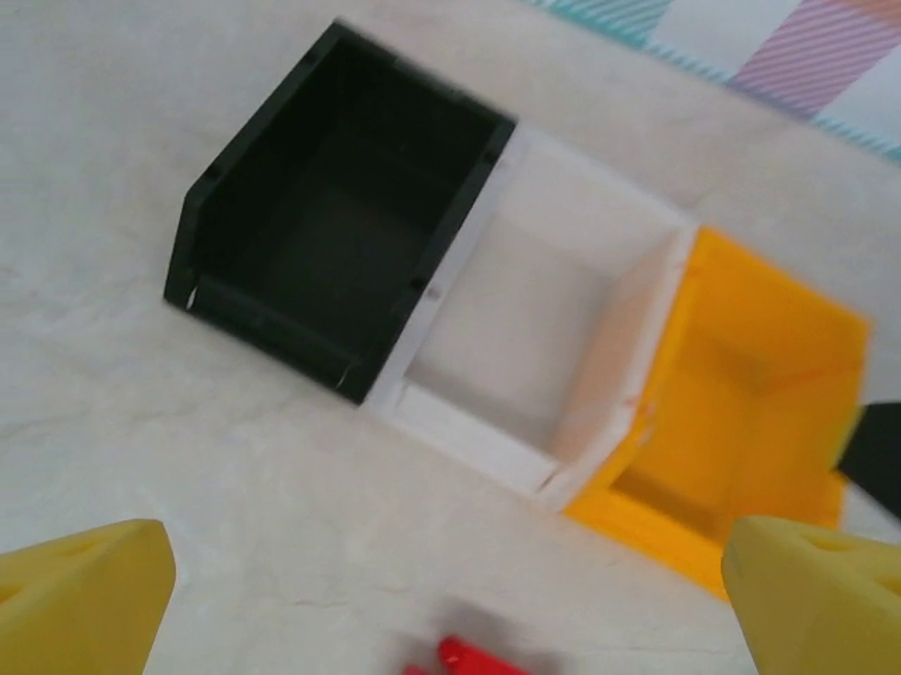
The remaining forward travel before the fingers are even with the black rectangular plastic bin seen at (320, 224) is 28.3 cm.
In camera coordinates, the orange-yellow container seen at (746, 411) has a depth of 37.7 cm.
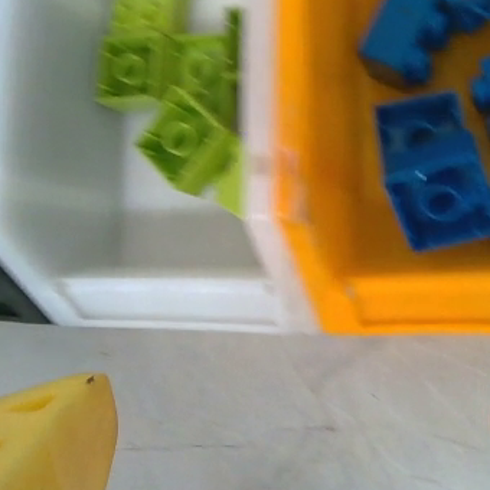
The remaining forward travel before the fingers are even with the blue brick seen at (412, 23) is 14.7 cm.
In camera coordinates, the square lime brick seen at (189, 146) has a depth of 23.3 cm.
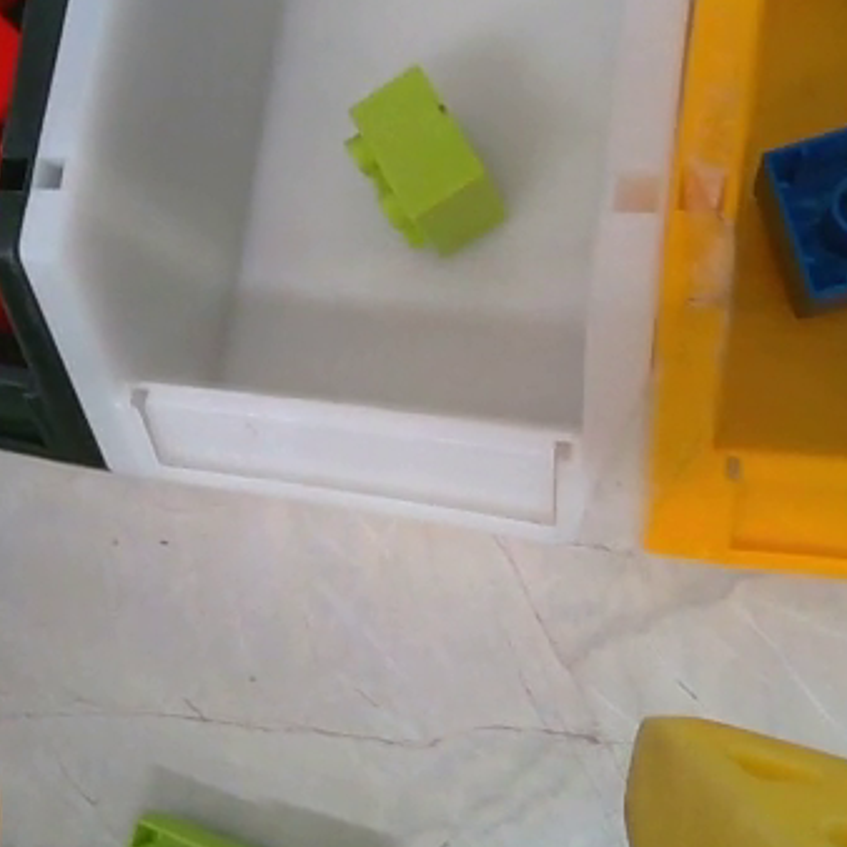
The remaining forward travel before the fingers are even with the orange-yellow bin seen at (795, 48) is 16.4 cm.
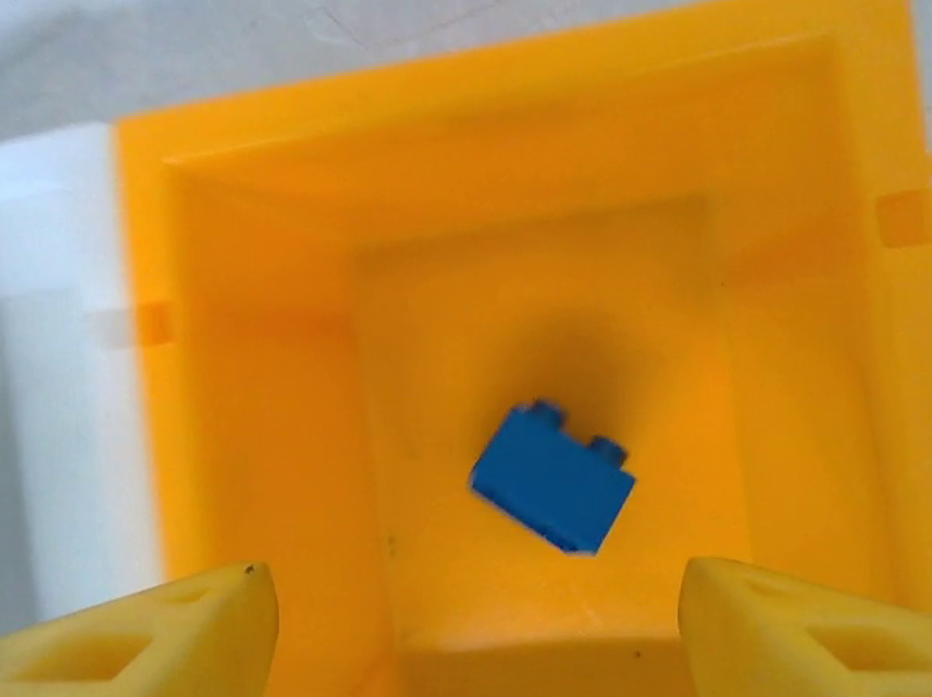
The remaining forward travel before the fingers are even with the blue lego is 3.8 cm.
